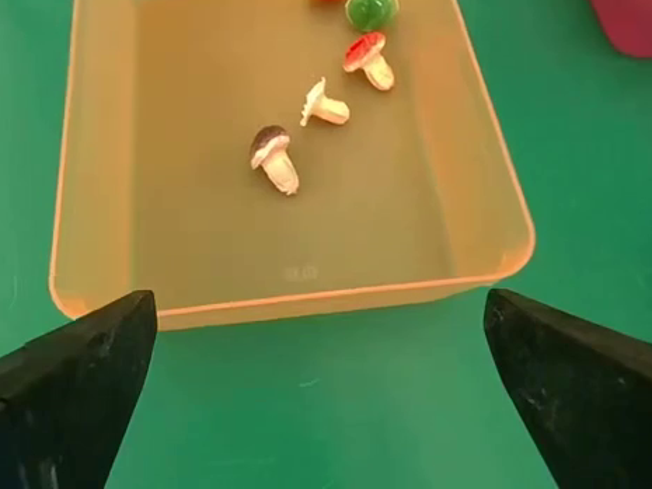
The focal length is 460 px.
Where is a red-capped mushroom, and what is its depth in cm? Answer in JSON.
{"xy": [363, 53], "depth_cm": 26.5}
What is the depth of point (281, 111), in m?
0.274
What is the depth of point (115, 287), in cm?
22.9
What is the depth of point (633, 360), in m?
0.070
